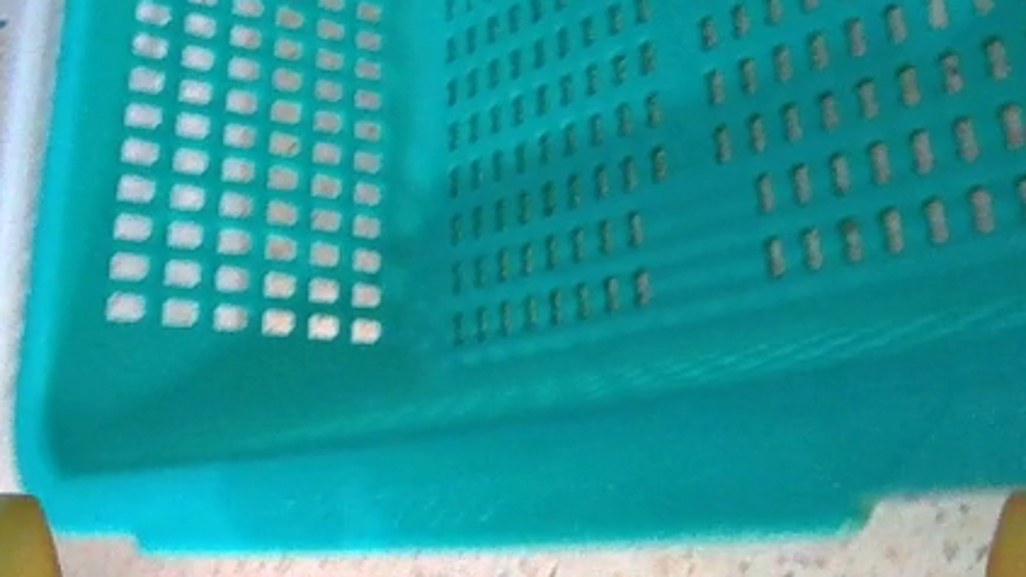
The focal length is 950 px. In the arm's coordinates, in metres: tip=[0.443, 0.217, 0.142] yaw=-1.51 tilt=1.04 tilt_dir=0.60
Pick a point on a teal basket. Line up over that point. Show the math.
Teal basket: pixel (665, 66)
Spot straight below the gripper: (643, 545)
Error right in the image ≈ -0.050 m (measured in the arm's xy plane; from this camera angle, the point appears right of the landing spot)
Error up in the image ≈ 0.118 m
Image right, in the arm's axes = (cos(yaw), sin(yaw)) = (cos(-1.51), sin(-1.51)) = (0.061, -0.998)
Image up, in the arm's axes = (-sin(yaw), cos(yaw)) = (0.998, 0.061)
Move = error right × image right + error up × image up = -0.050 × (0.061, -0.998) + 0.118 × (0.998, 0.061) = (0.115, 0.057) m
New position = tip + move = (0.443, 0.217) + (0.115, 0.057) = (0.558, 0.274) m
Length of the move = √(0.115² + 0.057²) = 0.128 m
Already lined up (within 0.02 m)? 0.128 ≥ 0.02, so no
